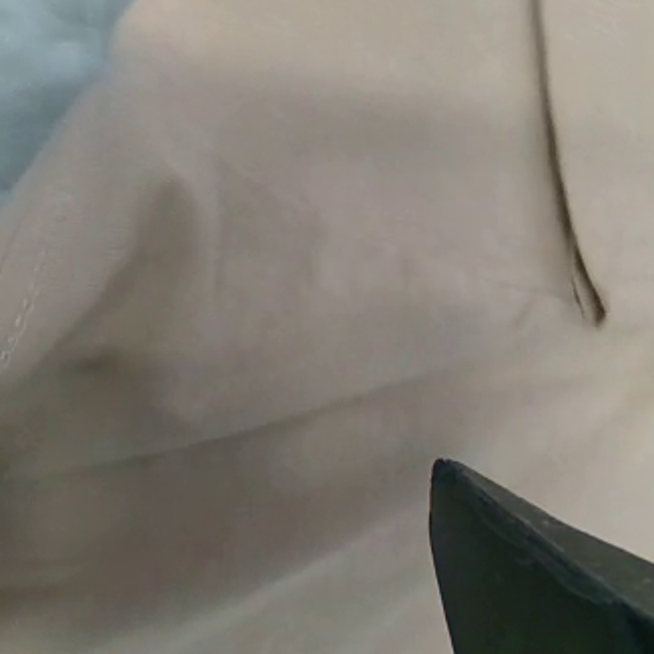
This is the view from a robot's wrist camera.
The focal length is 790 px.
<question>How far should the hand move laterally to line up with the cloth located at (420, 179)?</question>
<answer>5 cm to the right.</answer>
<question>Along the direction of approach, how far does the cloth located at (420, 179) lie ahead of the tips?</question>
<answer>~6 cm.</answer>
